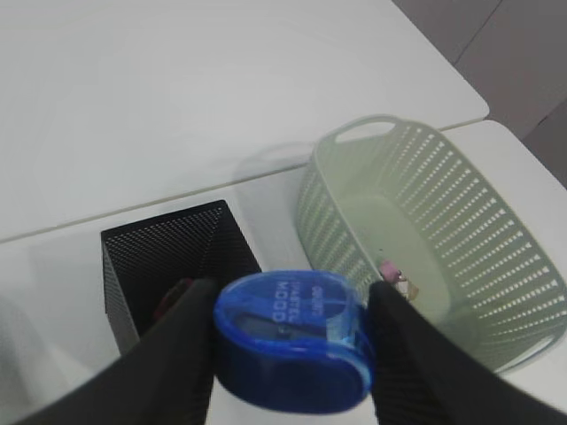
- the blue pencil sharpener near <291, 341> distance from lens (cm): 9.1
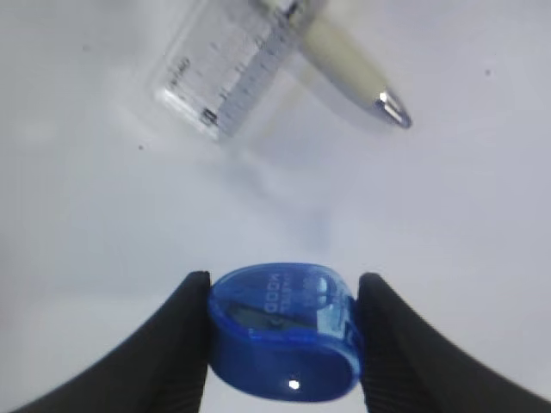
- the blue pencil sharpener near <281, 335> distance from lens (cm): 9.0
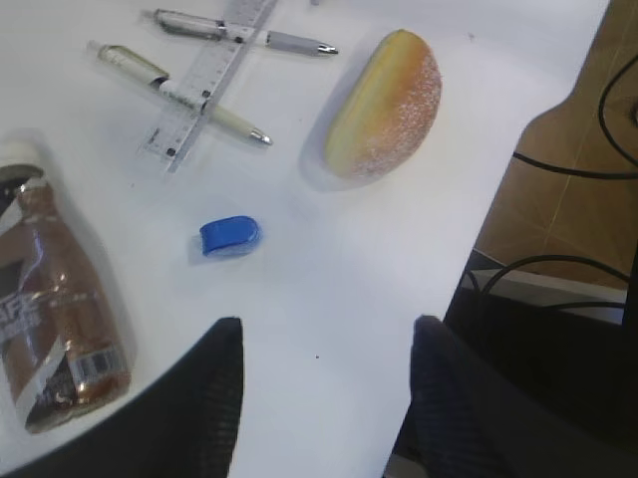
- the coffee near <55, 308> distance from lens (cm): 26.4
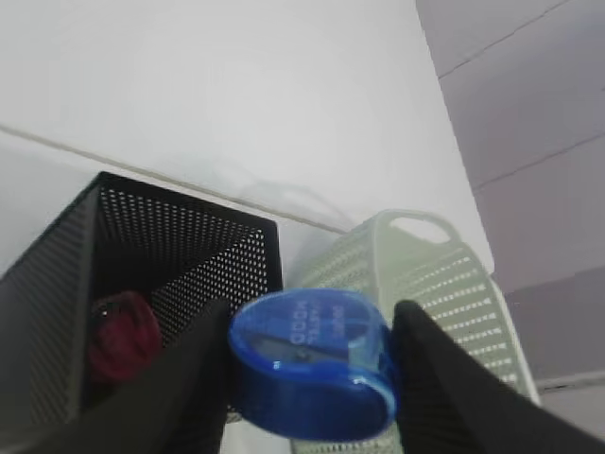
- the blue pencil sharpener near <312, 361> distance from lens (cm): 9.1
